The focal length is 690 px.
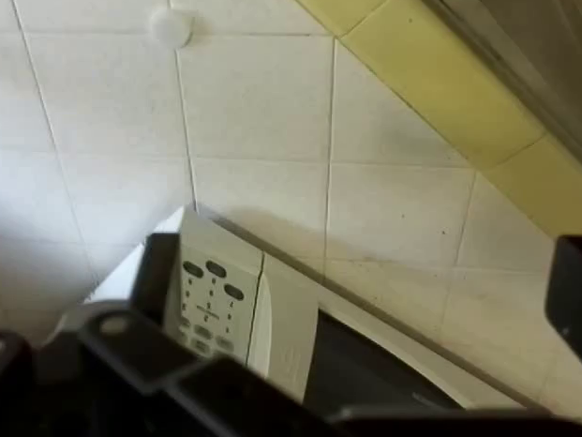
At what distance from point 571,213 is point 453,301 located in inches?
5.22

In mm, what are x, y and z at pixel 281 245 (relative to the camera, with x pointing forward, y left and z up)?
(592, 9, -23)

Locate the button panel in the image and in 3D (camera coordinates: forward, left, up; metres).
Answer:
(213, 304), at (0.500, 0.057, -0.062)

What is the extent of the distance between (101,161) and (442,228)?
0.915 feet

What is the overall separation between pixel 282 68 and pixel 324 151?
7.7 centimetres

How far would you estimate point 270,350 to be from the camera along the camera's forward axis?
47.4 centimetres

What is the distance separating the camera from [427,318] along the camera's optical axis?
2.109ft

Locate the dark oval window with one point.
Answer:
(363,369)

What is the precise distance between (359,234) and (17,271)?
0.331 m

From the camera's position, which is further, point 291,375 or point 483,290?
point 483,290

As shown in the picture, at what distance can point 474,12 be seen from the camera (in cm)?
51.9

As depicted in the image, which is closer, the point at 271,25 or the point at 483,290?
the point at 271,25

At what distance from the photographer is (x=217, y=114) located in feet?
1.644

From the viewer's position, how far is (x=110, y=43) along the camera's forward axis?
465 millimetres

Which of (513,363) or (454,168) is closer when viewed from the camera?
(454,168)

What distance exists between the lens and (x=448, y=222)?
0.558 meters

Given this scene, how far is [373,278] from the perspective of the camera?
2.002ft

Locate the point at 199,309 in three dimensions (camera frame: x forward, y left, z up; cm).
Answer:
(48.9, 6.6, -6.5)

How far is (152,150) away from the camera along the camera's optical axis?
53.0 centimetres
